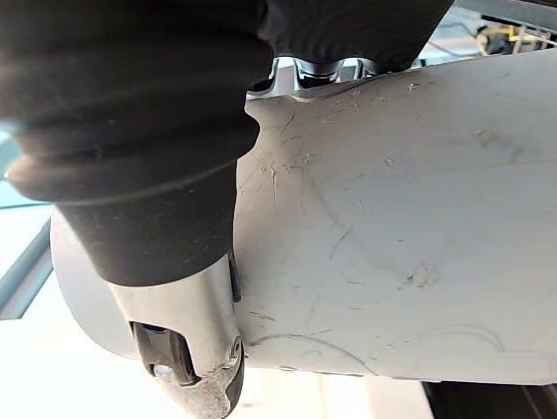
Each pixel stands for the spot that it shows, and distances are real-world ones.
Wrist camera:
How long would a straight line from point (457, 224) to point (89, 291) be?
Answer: around 4.1 inches
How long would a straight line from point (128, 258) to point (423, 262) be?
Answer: around 2.5 inches
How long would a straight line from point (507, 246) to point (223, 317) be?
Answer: around 2.5 inches
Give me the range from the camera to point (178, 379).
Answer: around 2.9 inches
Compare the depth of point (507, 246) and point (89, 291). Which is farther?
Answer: point (89, 291)
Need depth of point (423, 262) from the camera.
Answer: around 2.7 inches
